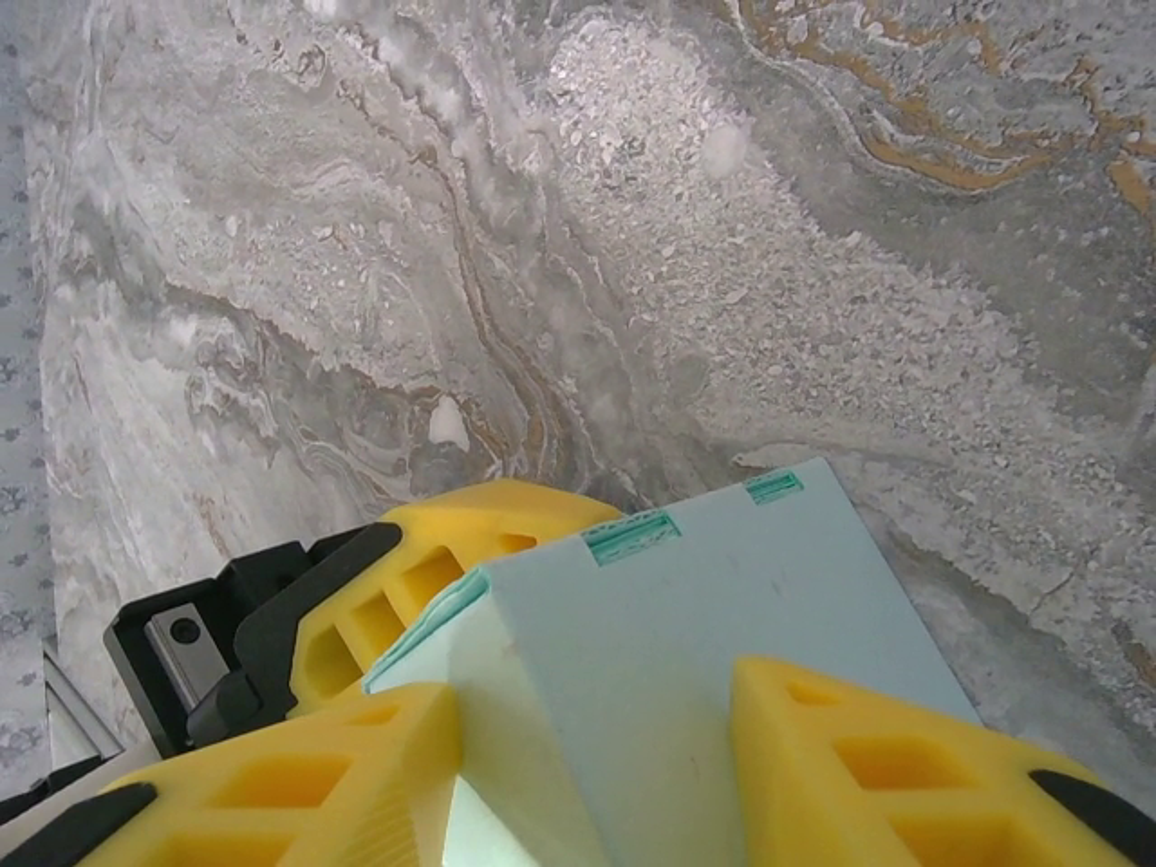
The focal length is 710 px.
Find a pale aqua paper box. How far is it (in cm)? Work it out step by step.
Pixel: (587, 649)
Endpoints: (572, 536), (740, 815)
Span in the image = √((740 − 572)² + (815 − 536)²) = 326 px
Real span ≈ 4.1 cm
Depth = focal length × real span / span in the image = 710 × 4.1 / 326 = 8.9 cm
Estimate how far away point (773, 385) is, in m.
0.17
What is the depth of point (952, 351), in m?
0.14
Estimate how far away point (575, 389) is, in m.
0.20
